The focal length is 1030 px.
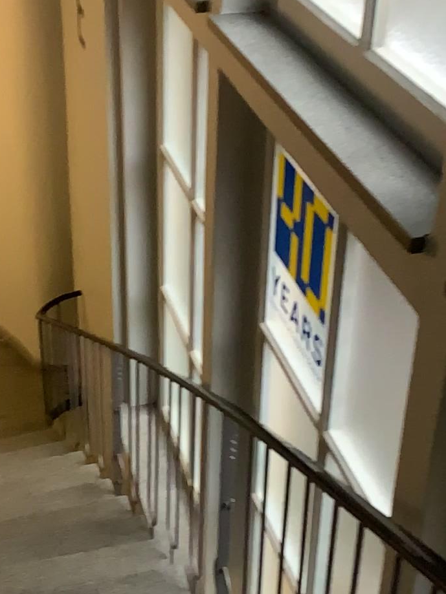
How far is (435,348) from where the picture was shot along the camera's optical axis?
2.07 meters

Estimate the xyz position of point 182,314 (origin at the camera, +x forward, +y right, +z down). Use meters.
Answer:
(4.14, -0.16, 0.07)

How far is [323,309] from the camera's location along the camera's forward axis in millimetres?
3232

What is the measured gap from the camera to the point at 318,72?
9.14 ft

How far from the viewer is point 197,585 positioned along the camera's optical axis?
3860 mm

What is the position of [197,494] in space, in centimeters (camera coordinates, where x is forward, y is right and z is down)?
(417, -10, 79)

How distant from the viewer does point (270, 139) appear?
134 inches

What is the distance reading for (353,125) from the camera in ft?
8.13

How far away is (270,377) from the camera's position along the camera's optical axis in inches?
152

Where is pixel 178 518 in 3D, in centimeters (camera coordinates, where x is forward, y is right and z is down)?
(439, -19, 93)

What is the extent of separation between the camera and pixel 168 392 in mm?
4304

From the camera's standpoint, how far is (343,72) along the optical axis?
273cm
